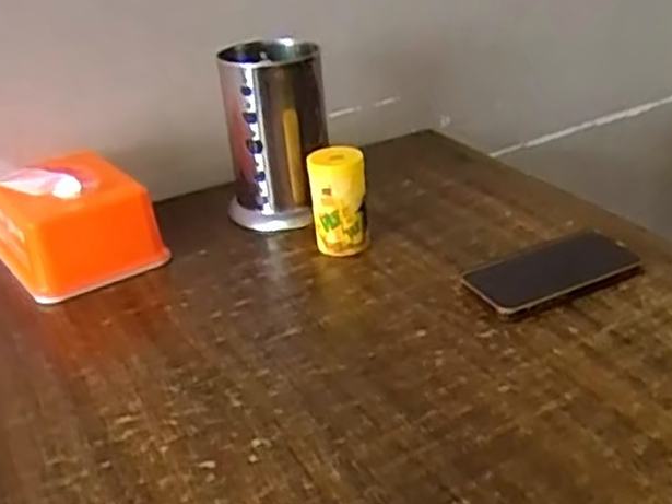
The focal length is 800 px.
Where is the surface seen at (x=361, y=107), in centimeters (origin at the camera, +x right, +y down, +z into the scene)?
(3.0, -16.9, 93.6)

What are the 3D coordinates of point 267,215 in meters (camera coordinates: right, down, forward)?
(-0.062, -0.034, 0.752)

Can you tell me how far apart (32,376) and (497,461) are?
0.325m

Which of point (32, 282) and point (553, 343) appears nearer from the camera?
point (553, 343)

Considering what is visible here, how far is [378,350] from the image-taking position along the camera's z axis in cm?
57.8

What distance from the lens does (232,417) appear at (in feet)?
1.741

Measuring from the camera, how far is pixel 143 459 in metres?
0.504

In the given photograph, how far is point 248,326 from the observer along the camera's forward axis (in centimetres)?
62.4

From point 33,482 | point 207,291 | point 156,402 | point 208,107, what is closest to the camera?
point 33,482

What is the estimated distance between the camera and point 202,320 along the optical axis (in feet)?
2.081

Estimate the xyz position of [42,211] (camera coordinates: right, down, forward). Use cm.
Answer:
(-23.8, -3.4, 68.9)

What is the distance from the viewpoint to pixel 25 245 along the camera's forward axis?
0.675 m

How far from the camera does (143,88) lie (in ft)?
3.203

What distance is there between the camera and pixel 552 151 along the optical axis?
3.716ft

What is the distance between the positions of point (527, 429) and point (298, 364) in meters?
0.167

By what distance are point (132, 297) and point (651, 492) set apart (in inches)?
16.64

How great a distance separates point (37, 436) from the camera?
1.753 feet

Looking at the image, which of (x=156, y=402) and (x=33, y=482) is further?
(x=156, y=402)

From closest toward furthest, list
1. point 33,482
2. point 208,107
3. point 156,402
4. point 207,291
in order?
point 33,482
point 156,402
point 207,291
point 208,107

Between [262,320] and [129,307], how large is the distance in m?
0.108

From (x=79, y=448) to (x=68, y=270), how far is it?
0.200m

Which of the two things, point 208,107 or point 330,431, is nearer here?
point 330,431

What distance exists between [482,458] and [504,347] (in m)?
0.111
